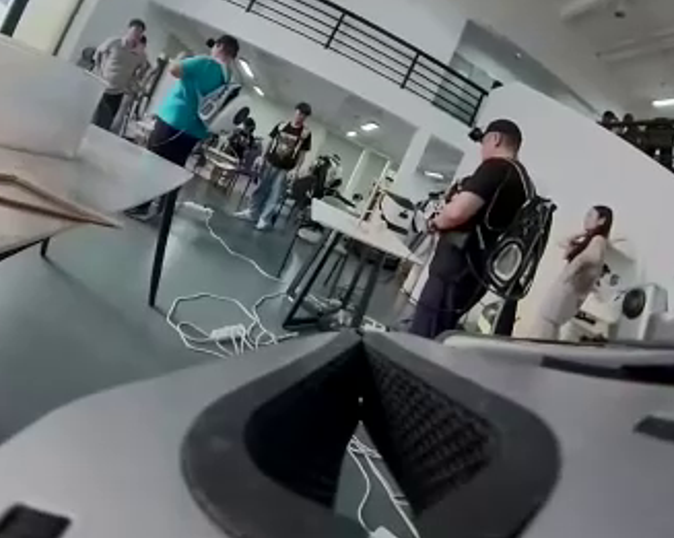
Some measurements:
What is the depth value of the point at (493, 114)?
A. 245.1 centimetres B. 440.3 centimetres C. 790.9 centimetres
B.

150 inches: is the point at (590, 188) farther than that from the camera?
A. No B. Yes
A.

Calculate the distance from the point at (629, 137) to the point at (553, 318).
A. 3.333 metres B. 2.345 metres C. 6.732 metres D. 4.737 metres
D.

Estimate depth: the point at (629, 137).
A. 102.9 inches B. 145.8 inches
B.

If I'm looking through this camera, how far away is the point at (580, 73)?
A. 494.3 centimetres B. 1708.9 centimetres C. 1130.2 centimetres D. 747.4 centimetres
A.

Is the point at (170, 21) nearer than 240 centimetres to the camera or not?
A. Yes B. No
B.

